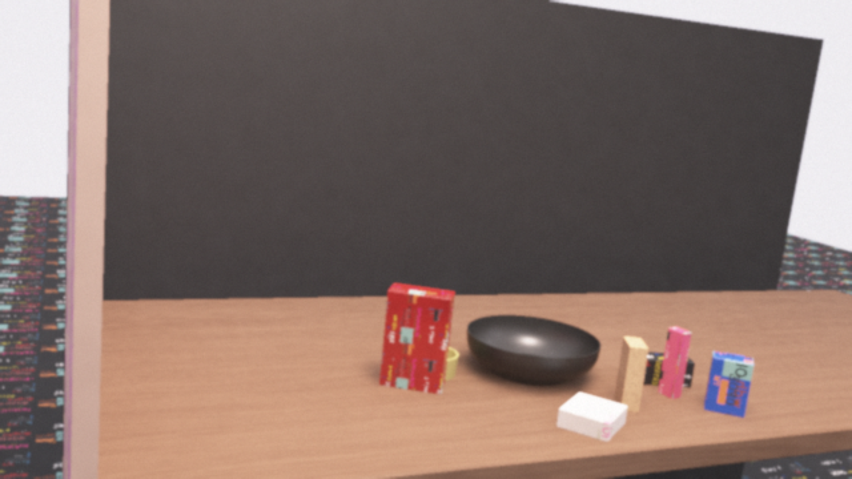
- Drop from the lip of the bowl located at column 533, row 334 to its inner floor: 1.8 in
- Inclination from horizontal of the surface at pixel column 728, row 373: 90°
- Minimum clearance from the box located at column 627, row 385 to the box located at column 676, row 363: 2.2 in
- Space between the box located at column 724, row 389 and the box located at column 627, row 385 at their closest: 3.4 in
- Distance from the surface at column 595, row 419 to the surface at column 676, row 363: 7.5 in
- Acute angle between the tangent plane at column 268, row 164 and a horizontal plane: 90°
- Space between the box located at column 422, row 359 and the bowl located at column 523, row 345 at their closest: 1.8 in
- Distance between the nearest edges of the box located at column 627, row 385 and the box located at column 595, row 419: 1.3 in
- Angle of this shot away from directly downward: 78°
